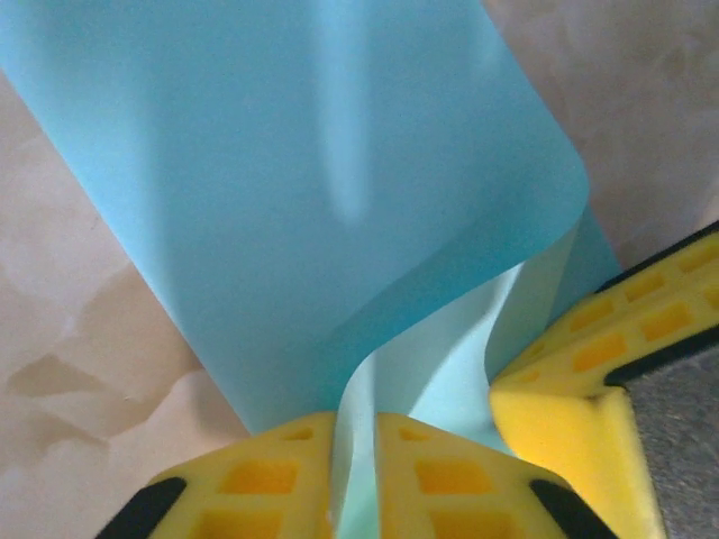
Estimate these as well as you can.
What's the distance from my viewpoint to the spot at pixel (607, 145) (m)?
That's 0.114 m.
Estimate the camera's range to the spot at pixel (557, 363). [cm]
Looks like 8.8 cm.
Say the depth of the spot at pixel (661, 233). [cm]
Close to 11.8 cm.
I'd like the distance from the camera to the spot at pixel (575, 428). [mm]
Approximately 74 mm.
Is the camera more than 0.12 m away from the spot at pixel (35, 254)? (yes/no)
no
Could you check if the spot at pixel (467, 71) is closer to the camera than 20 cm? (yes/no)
yes
